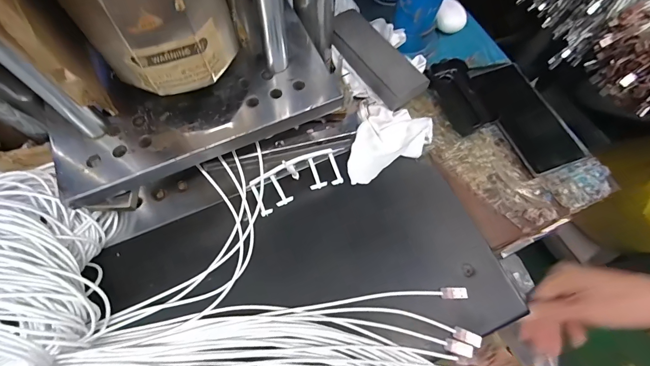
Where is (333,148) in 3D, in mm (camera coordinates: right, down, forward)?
(10, -45, 452)

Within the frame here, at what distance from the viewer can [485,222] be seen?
1.428 ft

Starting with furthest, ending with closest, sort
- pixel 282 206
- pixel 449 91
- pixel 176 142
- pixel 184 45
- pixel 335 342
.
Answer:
pixel 449 91
pixel 282 206
pixel 335 342
pixel 176 142
pixel 184 45

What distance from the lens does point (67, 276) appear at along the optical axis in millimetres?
322

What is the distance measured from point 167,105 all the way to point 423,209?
315 millimetres

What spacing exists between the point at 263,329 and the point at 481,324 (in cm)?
23.4

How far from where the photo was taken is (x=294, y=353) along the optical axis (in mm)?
366

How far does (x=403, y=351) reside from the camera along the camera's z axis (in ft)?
1.23

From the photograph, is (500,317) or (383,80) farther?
(383,80)

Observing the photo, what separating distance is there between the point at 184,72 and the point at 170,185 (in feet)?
0.64

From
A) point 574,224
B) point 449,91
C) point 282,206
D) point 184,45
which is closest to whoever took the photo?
point 184,45

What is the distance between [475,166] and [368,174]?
0.452 feet

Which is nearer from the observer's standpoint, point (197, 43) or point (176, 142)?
point (197, 43)

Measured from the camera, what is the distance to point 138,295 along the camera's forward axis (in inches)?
14.88

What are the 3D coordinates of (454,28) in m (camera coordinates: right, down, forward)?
(0.191, -0.229, 0.527)

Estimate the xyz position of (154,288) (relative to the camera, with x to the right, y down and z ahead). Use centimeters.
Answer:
(-19.5, 12.0, 38.3)

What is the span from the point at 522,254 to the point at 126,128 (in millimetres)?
1282

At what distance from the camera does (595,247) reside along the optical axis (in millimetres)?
1110

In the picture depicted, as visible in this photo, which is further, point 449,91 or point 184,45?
point 449,91

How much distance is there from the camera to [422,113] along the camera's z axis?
48.4 centimetres

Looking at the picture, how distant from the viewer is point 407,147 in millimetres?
452

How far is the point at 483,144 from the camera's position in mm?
473

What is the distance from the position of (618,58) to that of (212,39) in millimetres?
646
